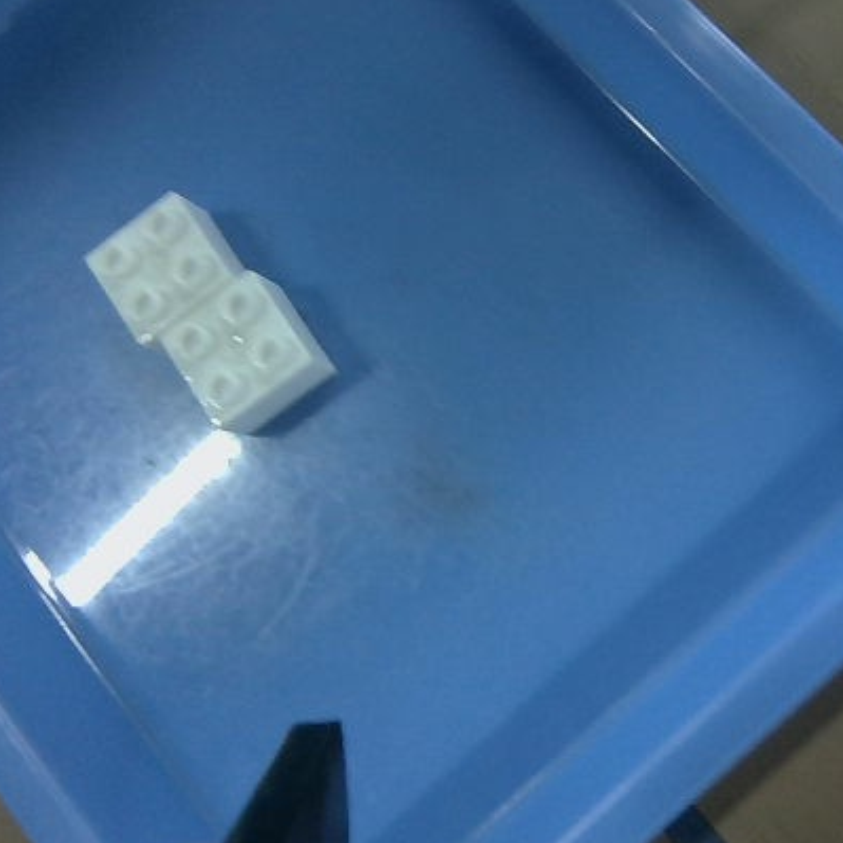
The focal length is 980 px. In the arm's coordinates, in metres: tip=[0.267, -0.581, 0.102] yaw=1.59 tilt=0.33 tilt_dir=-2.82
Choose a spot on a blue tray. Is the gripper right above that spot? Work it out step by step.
Blue tray: at (677, 408)
Spot straight below the gripper: (654, 686)
Error right in the image ≈ 0.009 m
Error up in the image ≈ 0.072 m
Image right, in the arm's axes = (cos(yaw), sin(yaw)) = (cos(1.59), sin(1.59)) = (-0.019, 1.000)
Image up, in the arm's axes = (-sin(yaw), cos(yaw)) = (-1.000, -0.019)
Move = error right × image right + error up × image up = 0.009 × (-0.019, 1.000) + 0.072 × (-1.000, -0.019) = (-0.072, 0.008) m
New position = tip + move = (0.267, -0.581) + (-0.072, 0.008) = (0.195, -0.573) m
Length of the move = √((-0.072)² + 0.008²) = 0.072 m
Lined up (within 0.02 m)? 0.072 ≥ 0.02, so no
